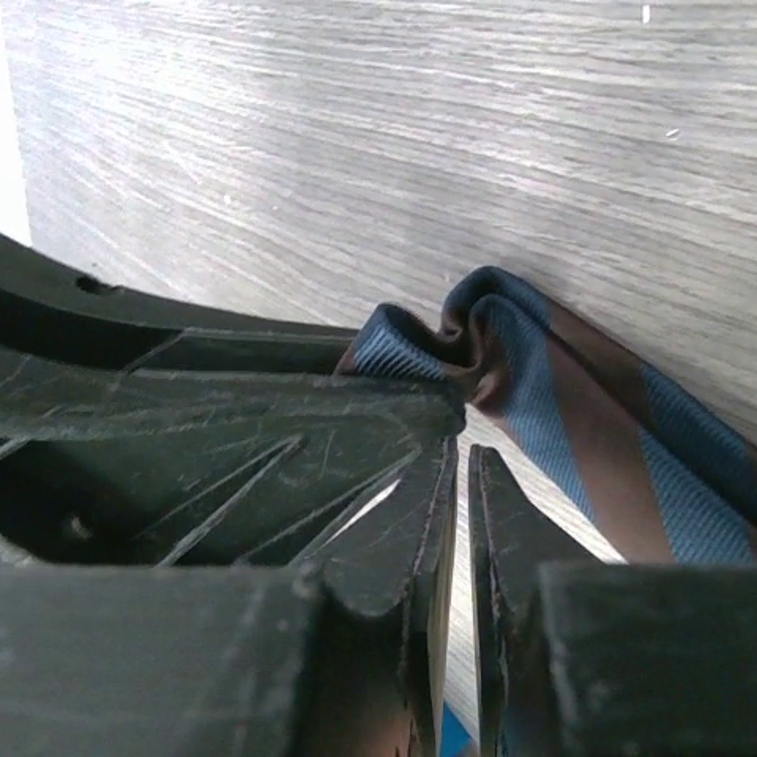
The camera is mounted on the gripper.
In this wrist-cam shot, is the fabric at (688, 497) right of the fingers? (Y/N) Y
